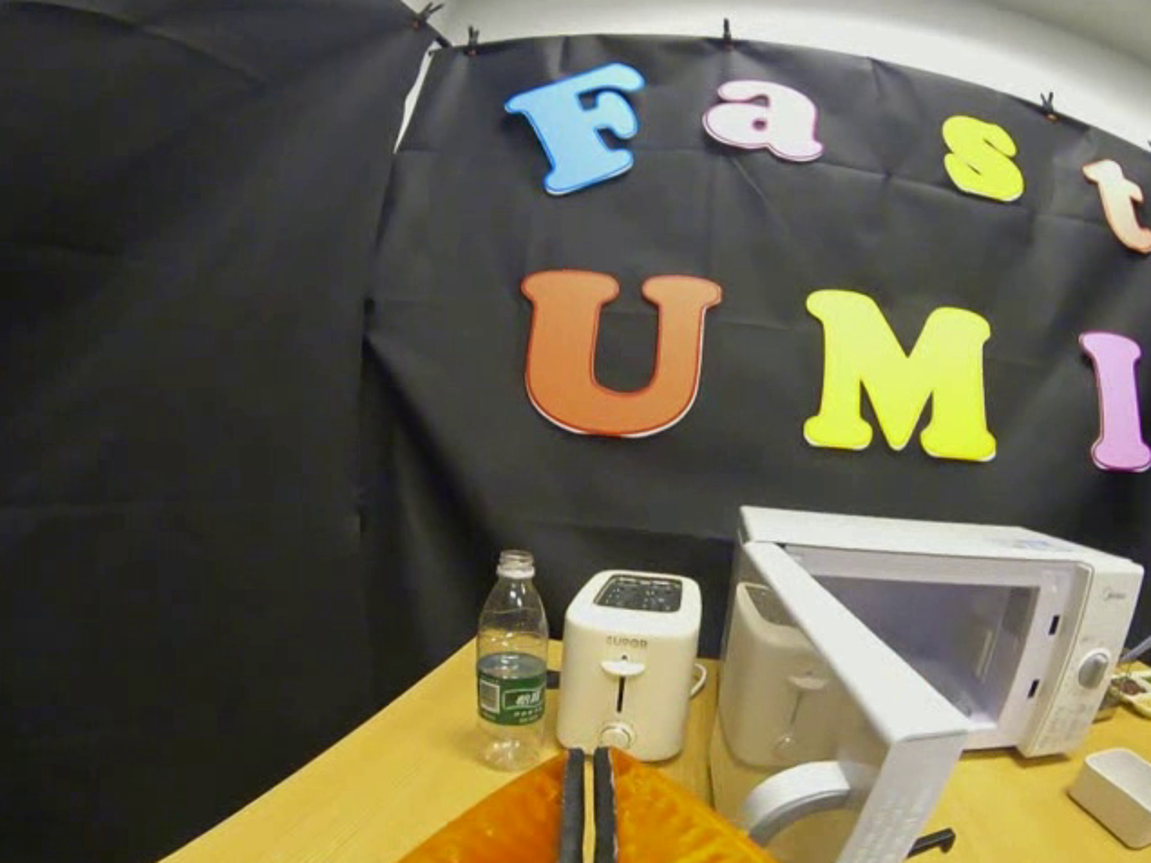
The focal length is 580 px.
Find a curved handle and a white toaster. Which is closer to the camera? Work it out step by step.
Curved handle: pixel (809, 789), depth: about 15.7 cm
White toaster: pixel (632, 617), depth: about 47.1 cm
Depths: 15.7 < 47.1
Answer: curved handle
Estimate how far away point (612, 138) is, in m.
0.82
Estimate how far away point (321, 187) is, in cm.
64.6
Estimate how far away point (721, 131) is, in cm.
81.5
